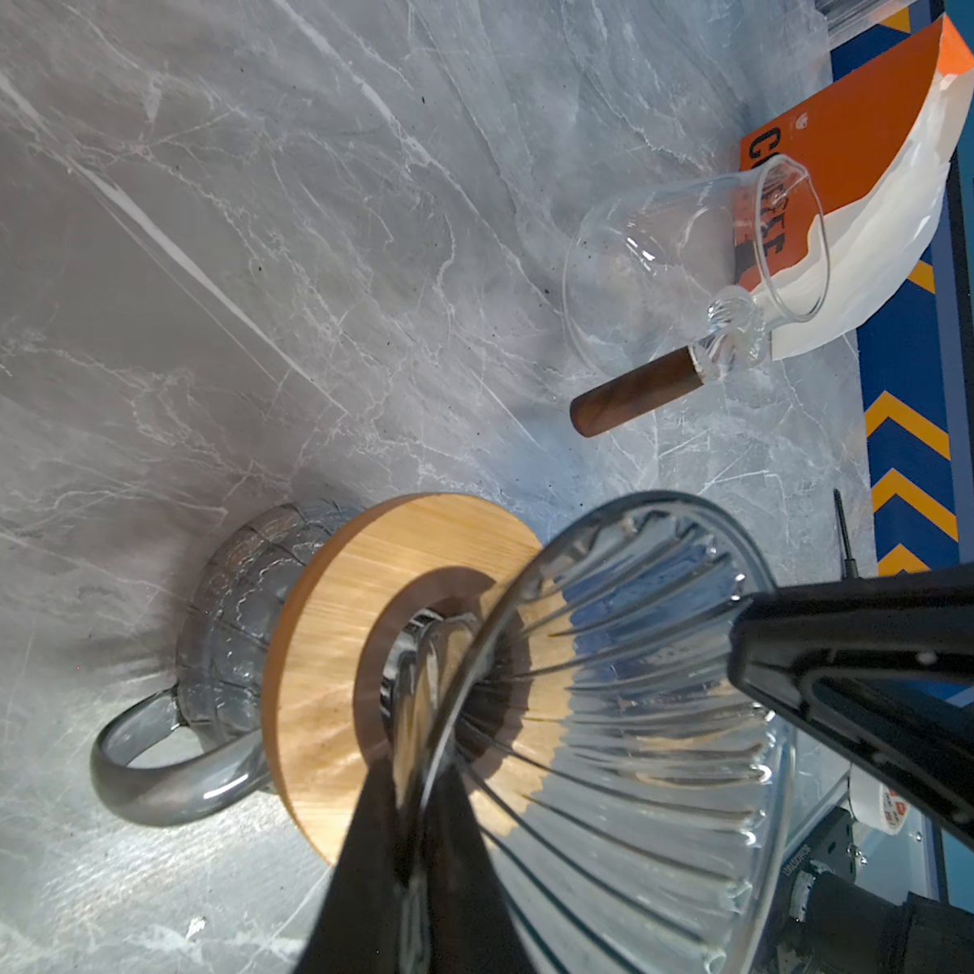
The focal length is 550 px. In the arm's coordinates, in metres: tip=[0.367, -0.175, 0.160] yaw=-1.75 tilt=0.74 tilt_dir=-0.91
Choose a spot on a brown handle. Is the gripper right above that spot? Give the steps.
Brown handle: at (635, 394)
Spot straight below the gripper: (313, 712)
Offset right in the picture ≈ 0.186 m
Offset up in the picture ≈ 0.099 m
Picture right, in the arm's axes = (cos(yaw), sin(yaw)) = (cos(-1.75), sin(-1.75)) = (-0.178, -0.984)
Picture up, in the arm's axes = (-sin(yaw), cos(yaw)) = (0.984, -0.178)
Move = offset right × picture right + offset up × picture up = 0.186 × (-0.178, -0.984) + 0.099 × (0.984, -0.178) = (0.064, -0.201) m
Goal = tip + move = (0.367, -0.175) + (0.064, -0.201) = (0.431, -0.376) m
Distance to move = √(0.064² + (-0.201)²) = 0.211 m
Lined up (within 0.02 m)? 0.211 ≥ 0.02, so no
